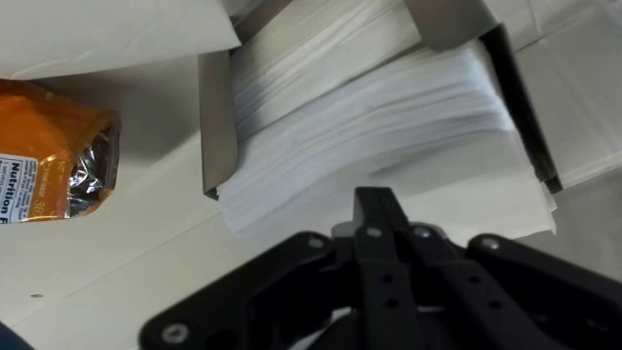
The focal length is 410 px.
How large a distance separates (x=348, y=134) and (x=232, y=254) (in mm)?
312

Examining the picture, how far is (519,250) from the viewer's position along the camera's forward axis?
11.9cm

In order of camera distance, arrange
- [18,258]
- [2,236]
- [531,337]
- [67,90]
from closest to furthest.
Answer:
[531,337]
[67,90]
[2,236]
[18,258]

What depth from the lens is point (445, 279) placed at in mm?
98

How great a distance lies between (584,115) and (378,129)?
18.2 cm

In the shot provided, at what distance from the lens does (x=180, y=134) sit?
314 millimetres

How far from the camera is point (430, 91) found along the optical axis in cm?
15.0

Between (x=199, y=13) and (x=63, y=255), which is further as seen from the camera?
(x=63, y=255)

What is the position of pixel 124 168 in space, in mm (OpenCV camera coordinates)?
(-154, -5, 339)

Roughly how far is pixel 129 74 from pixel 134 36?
4.01 inches

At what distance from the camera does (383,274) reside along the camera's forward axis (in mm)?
99

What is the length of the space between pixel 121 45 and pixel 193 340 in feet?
0.44

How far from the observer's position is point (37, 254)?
1.425ft

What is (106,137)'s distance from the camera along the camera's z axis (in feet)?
0.89

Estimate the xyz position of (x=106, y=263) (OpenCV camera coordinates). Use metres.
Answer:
(-0.242, 0.105, 0.482)

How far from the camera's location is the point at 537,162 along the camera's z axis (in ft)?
0.75

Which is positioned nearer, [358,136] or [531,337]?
[531,337]
